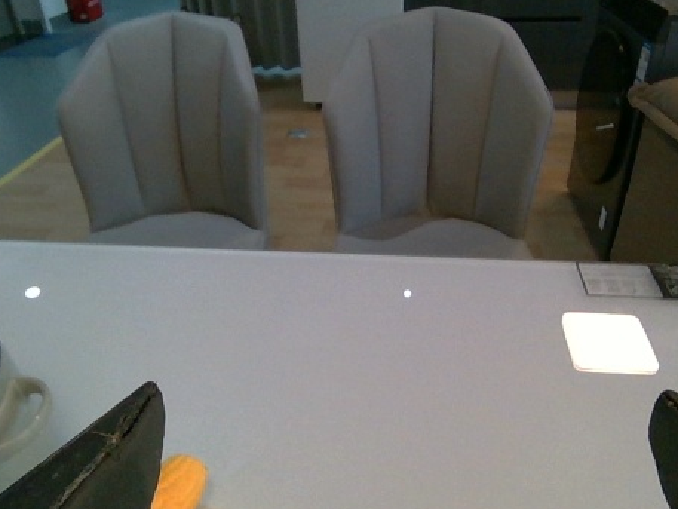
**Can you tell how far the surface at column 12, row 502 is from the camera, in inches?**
2.8 inches or so.

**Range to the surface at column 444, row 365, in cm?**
62.2 centimetres or so.

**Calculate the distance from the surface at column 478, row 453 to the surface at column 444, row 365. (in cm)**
roughly 12.0 centimetres

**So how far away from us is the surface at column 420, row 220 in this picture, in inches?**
Approximately 55.2 inches.

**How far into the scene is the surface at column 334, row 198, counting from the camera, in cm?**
131.2 centimetres, roughly.

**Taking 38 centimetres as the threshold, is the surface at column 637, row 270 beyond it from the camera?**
yes

